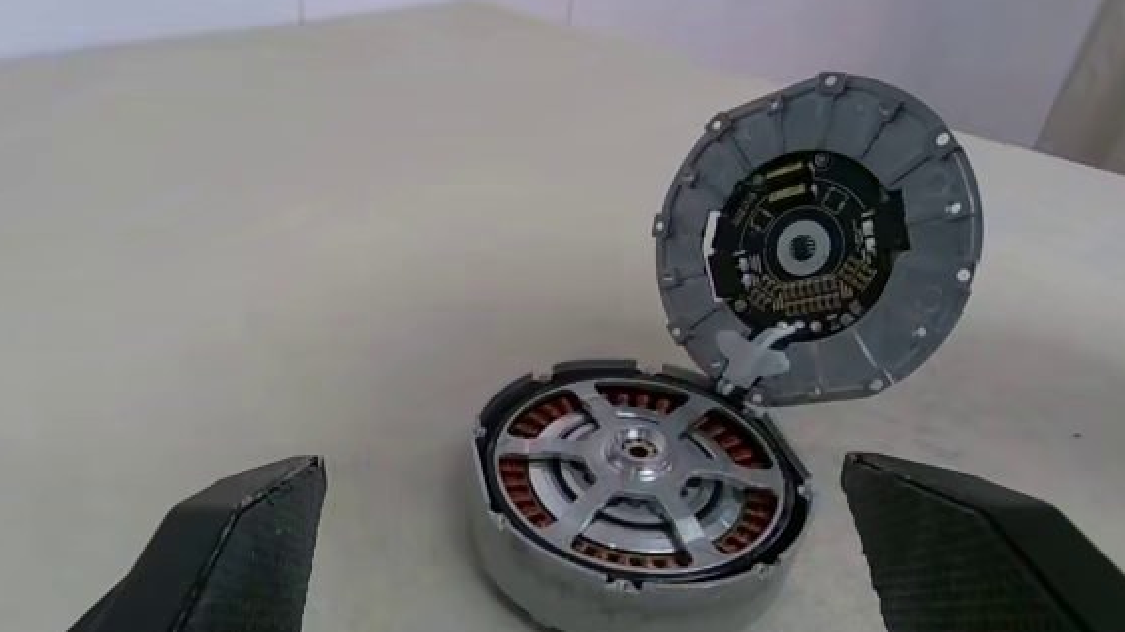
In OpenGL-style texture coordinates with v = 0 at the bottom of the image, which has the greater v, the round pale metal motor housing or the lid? the lid
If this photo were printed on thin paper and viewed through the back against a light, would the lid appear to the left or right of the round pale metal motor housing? left
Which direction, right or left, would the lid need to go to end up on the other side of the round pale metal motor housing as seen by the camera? left
